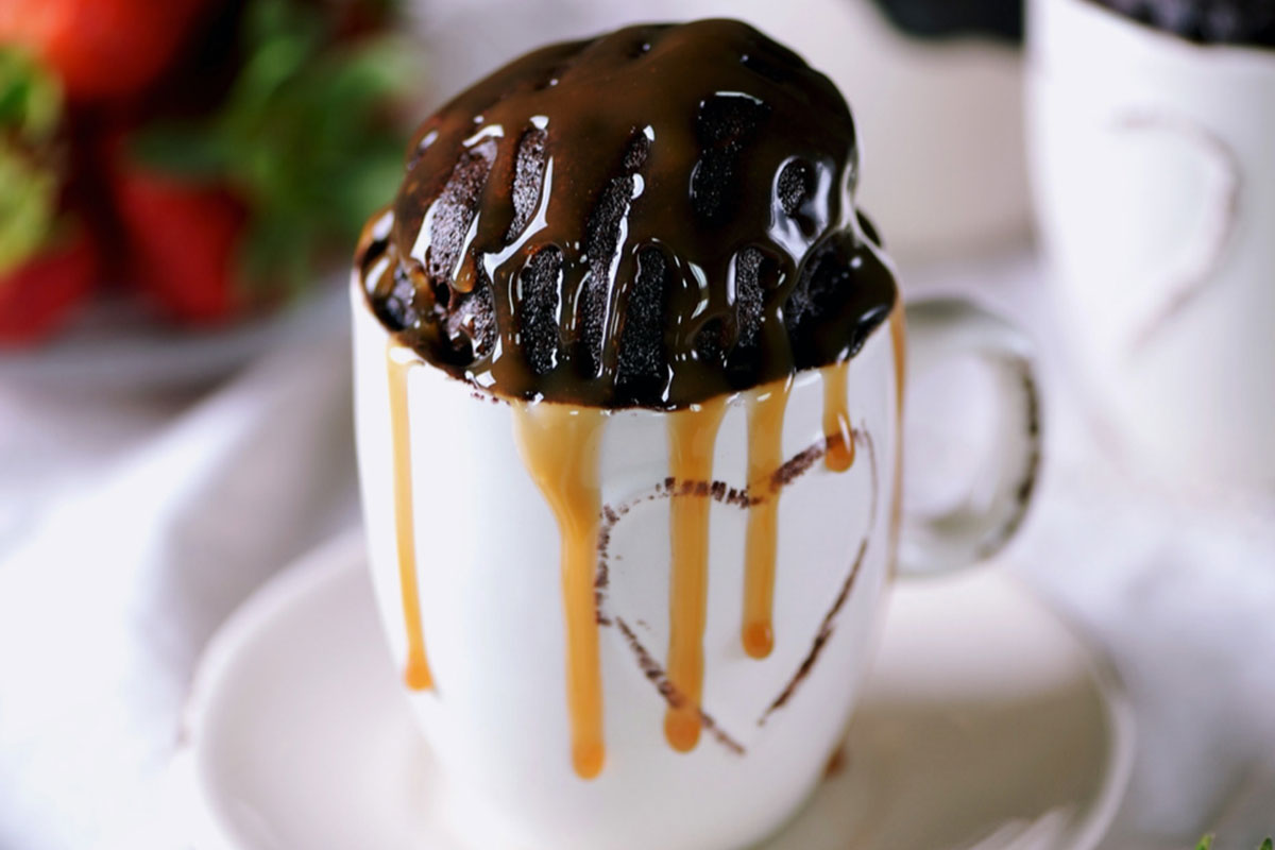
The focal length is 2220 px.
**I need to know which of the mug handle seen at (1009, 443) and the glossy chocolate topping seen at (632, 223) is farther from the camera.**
The mug handle.

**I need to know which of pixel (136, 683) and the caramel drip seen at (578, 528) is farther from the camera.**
Pixel (136, 683).

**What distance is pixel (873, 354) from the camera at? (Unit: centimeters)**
30.1 cm.

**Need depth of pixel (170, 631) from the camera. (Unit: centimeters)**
39.8 cm.

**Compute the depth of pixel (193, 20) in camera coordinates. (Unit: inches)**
19.0 in.

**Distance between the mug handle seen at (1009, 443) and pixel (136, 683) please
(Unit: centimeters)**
15.6 cm.

